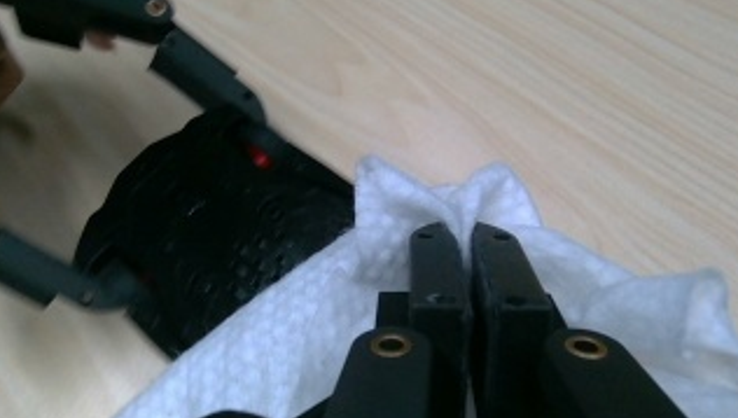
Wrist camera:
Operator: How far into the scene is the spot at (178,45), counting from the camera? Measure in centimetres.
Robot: Approximately 16.7 centimetres.
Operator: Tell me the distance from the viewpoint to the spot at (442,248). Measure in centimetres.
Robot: Approximately 8.4 centimetres.
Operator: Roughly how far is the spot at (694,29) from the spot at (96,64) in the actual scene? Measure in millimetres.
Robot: Approximately 278 millimetres.
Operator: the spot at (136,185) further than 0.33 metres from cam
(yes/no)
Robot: No.
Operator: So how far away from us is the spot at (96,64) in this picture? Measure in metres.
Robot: Approximately 0.247 metres.
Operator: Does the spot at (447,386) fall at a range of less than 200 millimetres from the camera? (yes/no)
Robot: Yes.
